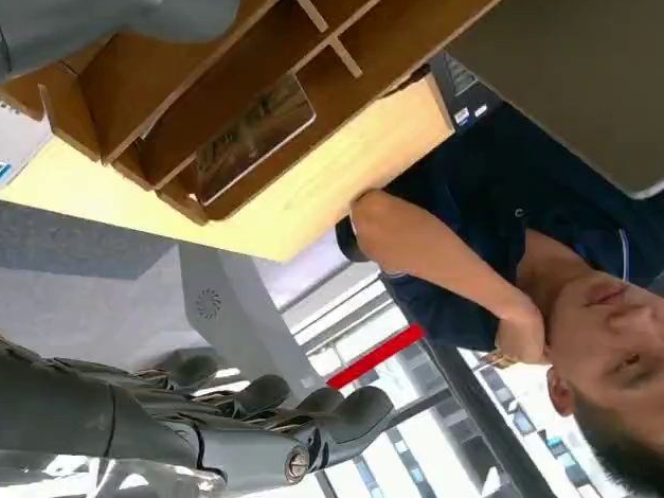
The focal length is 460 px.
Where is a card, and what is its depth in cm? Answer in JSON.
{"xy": [252, 138], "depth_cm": 18.4}
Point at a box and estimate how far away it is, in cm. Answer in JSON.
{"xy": [136, 107], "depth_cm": 19.6}
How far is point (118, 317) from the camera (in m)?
2.556
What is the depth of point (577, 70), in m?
0.241
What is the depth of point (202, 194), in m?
0.186
